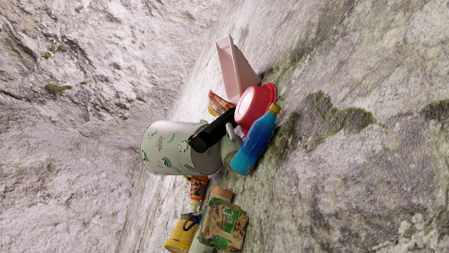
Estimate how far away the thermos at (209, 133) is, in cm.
109.0
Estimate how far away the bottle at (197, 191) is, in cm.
123.2
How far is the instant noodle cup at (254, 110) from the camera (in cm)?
104.6
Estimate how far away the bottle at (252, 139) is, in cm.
90.4
